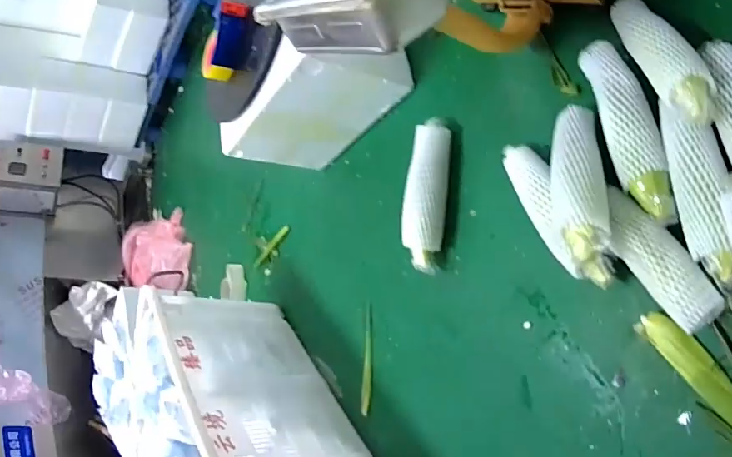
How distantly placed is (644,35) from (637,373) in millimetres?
442

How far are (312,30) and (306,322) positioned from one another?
81.6 centimetres

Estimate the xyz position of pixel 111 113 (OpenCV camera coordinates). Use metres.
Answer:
(-1.235, -0.545, 2.199)

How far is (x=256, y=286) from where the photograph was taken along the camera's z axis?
1.422 m

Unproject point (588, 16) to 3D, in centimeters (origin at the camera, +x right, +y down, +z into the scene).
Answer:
(32.0, -31.9, 66.1)

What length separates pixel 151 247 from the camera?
6.598 feet

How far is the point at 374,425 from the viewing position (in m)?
0.975

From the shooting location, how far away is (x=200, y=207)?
189.3 centimetres

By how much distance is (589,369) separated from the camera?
2.097ft

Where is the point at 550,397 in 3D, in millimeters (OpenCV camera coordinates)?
(262, 247, 680)

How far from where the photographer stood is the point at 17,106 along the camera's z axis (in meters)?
1.907

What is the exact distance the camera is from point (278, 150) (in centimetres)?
104.8

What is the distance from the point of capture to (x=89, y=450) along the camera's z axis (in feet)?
5.370

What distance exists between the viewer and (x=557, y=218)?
0.594 meters
